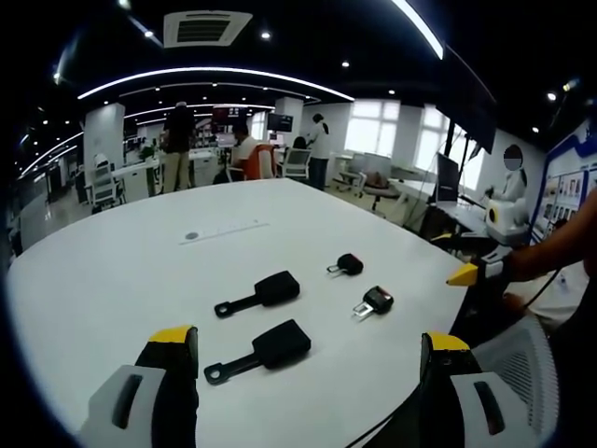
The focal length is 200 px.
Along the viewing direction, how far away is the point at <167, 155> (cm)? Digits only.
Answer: 191.8
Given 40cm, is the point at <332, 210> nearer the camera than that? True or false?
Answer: false
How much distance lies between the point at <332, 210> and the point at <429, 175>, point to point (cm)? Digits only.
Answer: 431.3
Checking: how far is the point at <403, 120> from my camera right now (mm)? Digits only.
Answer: 3937
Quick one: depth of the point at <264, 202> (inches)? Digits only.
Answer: 31.7
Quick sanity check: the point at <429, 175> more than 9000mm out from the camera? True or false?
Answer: false
